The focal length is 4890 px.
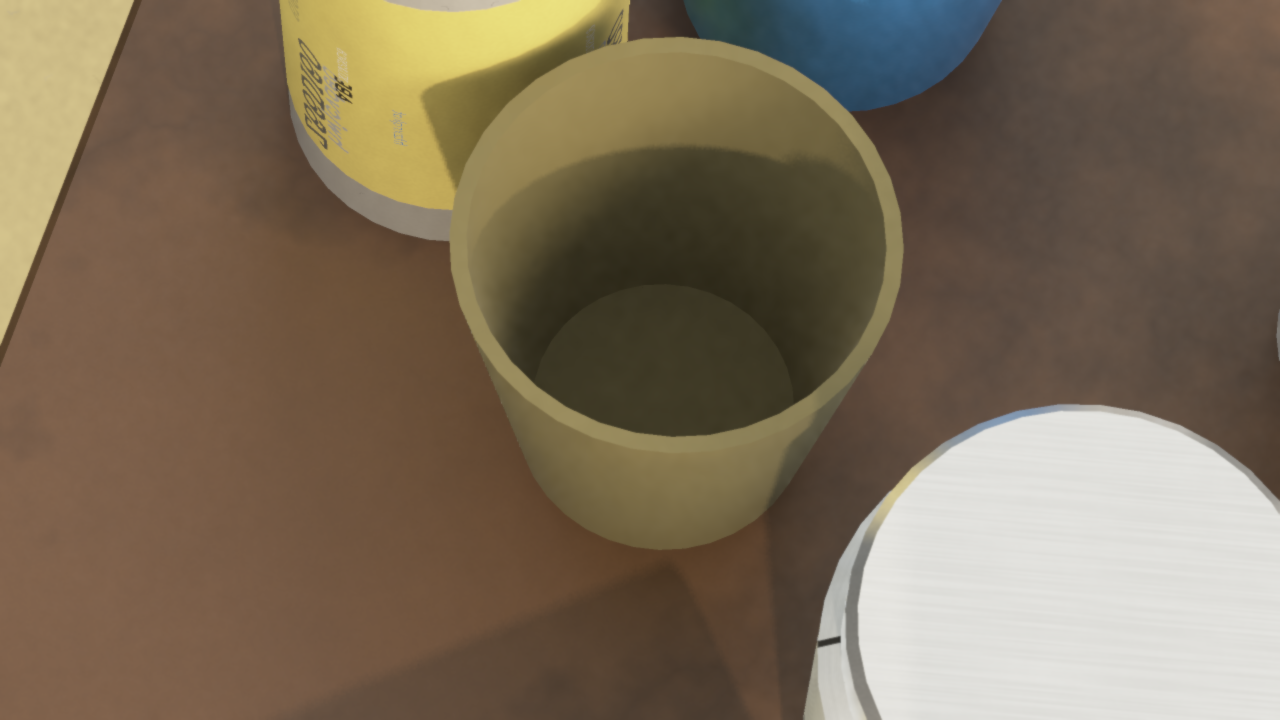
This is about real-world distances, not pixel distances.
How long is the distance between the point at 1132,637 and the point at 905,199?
0.165 m

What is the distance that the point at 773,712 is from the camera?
906 mm

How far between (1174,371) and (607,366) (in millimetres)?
109

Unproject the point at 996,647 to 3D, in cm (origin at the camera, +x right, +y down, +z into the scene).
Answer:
(5.9, 4.7, 80.3)

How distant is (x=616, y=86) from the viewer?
874 millimetres

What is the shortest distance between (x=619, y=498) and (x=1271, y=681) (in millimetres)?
136

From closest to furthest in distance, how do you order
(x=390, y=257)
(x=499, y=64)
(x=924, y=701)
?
(x=924, y=701) → (x=499, y=64) → (x=390, y=257)

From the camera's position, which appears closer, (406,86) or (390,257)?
(406,86)

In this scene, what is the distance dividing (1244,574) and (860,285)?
10.1 centimetres

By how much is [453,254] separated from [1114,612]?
0.441ft

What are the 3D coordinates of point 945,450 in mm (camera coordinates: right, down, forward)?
(51, 15, 816)

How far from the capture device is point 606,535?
3.004 ft

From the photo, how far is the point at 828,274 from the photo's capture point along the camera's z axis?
0.893 metres

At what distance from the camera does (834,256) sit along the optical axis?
2.913 ft

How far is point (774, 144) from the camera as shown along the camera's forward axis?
883mm

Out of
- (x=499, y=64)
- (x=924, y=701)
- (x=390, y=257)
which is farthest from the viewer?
(x=390, y=257)

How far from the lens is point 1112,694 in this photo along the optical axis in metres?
0.800

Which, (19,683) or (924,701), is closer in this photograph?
(924,701)

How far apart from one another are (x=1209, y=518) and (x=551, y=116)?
144mm

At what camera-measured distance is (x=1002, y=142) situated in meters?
0.952

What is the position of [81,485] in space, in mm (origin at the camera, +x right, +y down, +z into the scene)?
(-105, 24, 920)

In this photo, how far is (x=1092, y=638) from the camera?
31.64 inches
